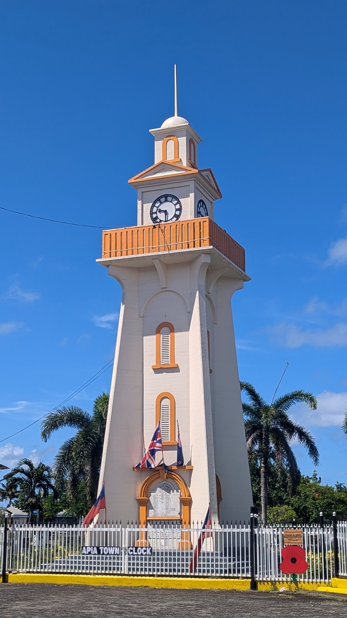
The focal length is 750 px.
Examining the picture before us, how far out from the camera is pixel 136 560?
2244cm

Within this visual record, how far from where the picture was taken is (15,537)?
2308 cm

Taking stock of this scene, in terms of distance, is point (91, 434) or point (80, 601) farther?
point (91, 434)

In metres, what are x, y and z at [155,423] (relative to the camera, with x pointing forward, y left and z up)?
(28.66, 0.67, -4.39)

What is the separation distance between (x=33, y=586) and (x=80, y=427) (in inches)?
753

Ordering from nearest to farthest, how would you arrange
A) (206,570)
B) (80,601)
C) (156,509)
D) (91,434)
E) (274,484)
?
1. (80,601)
2. (206,570)
3. (156,509)
4. (91,434)
5. (274,484)

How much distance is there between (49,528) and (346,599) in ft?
30.9

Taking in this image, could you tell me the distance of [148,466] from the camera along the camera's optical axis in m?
27.8

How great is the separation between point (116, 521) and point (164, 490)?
2.06 m

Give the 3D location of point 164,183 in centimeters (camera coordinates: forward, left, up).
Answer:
(3056, 36, 513)

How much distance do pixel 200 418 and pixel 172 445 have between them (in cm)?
160

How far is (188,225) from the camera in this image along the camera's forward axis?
28.9 m

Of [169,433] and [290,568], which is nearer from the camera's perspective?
[290,568]

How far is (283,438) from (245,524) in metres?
15.0

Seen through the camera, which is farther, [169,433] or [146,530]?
[169,433]

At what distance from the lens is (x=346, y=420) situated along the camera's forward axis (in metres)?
38.4

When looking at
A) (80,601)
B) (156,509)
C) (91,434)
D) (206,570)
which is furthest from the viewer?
(91,434)

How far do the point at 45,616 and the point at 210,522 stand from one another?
37.6ft

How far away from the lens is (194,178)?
3009cm

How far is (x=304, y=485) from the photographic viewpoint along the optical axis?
158ft

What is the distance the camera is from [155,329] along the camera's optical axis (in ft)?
97.1

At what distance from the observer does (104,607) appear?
635 inches

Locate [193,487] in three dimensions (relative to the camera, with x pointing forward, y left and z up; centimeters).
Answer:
(2717, -71, -647)
